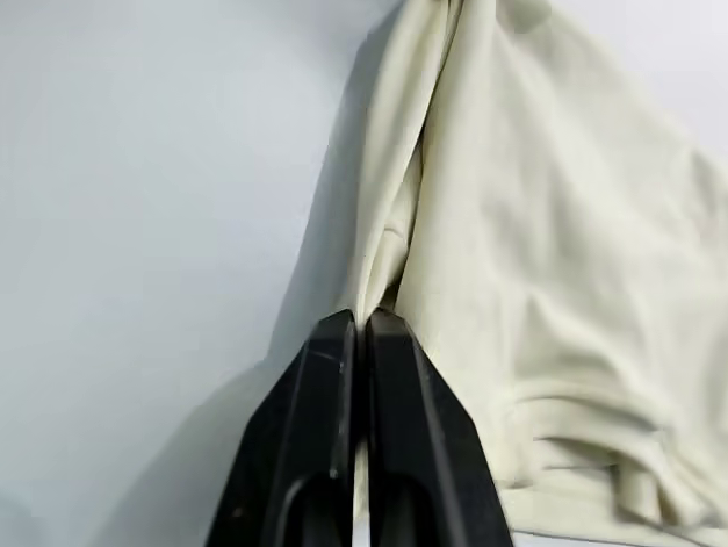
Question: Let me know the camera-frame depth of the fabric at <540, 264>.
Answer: 13.0 cm

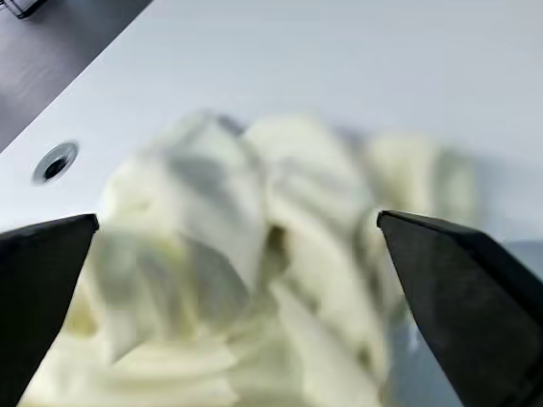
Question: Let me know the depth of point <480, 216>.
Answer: 13.8 cm

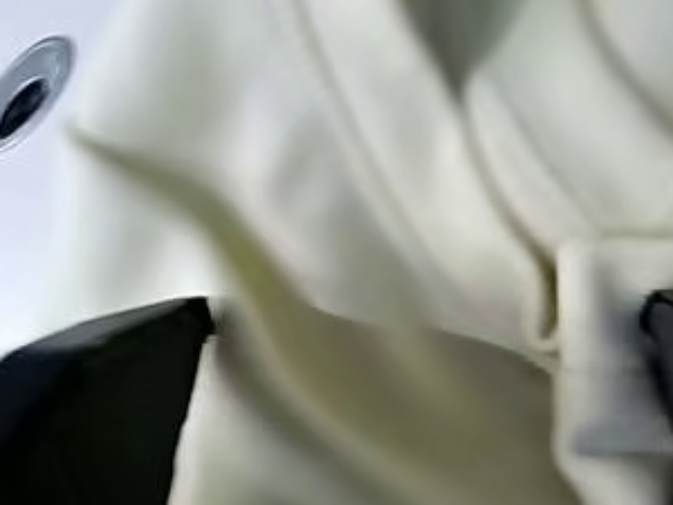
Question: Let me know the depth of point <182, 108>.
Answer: 11.0 cm

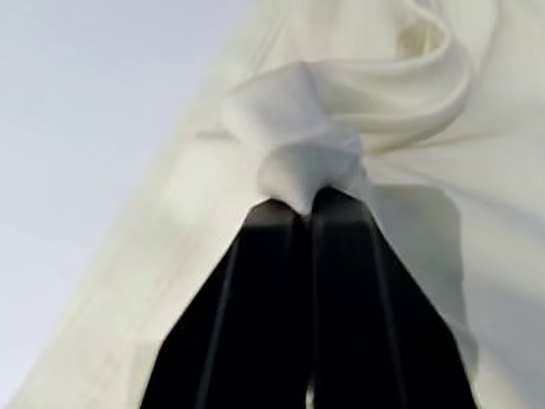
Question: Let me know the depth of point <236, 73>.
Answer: 19.3 cm

